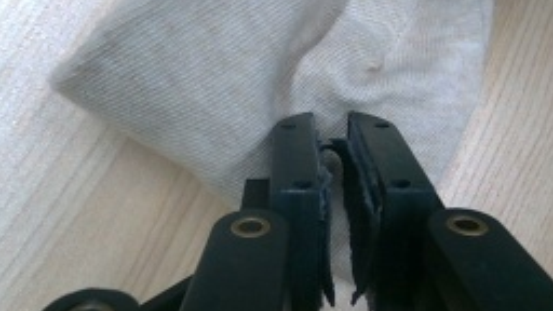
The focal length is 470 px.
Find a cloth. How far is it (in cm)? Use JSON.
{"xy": [292, 16], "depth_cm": 9.2}
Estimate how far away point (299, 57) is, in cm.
9.5
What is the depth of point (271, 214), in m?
0.072
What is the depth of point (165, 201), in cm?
11.1
